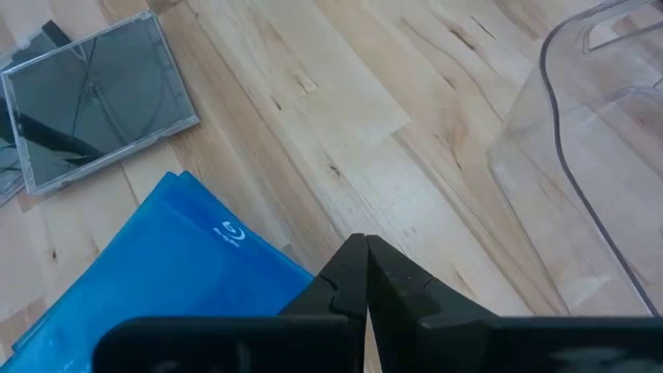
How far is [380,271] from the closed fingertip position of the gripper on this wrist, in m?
0.03

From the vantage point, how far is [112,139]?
0.908 feet

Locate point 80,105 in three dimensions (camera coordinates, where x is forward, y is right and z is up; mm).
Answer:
(287, -217, 73)

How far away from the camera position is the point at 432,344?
0.05 m

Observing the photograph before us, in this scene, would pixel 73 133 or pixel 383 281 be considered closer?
pixel 383 281

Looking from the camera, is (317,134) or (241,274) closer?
(241,274)

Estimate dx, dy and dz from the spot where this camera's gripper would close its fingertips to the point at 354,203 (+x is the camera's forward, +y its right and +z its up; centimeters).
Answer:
(14.5, 0.6, 0.8)

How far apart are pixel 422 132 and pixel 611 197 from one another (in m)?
0.14

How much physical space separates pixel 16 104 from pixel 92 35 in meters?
0.09

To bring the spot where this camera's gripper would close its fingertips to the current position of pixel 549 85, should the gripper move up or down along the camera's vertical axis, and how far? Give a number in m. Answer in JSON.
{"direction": "up", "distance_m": 0.065}

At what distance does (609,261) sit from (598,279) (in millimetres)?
15

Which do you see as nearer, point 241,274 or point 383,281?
point 383,281

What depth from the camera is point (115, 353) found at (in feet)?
0.12

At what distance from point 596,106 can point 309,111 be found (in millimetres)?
223

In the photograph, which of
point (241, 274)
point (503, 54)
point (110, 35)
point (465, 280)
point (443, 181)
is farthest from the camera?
point (110, 35)

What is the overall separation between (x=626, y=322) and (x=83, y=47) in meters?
0.40

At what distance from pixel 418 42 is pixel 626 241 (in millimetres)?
214

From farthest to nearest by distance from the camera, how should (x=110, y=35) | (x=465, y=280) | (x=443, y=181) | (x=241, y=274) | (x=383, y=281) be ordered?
(x=110, y=35), (x=443, y=181), (x=465, y=280), (x=241, y=274), (x=383, y=281)

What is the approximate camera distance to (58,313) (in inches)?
8.36

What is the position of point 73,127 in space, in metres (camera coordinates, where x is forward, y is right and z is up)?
(0.281, -0.219, 0.052)

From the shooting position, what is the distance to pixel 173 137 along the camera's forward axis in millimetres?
286

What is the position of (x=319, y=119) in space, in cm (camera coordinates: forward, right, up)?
(27.7, -1.1, 5.8)

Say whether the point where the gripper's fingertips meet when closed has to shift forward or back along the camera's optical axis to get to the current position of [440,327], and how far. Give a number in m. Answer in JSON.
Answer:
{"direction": "back", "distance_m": 0.058}

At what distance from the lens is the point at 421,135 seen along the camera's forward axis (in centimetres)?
26.4

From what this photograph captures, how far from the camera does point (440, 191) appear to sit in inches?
9.85

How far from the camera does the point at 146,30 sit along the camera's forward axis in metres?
0.31

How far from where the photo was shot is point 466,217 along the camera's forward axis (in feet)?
0.80
